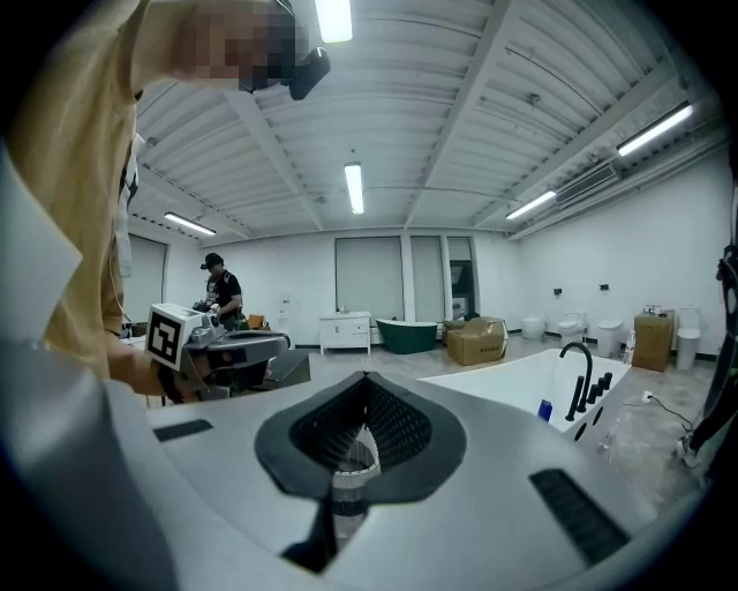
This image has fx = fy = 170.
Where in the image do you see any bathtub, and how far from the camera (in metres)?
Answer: (519, 375), 1.01 m
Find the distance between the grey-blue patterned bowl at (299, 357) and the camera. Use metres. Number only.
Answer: not in view
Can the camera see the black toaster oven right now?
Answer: no
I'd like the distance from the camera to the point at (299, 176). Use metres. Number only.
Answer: 2.15
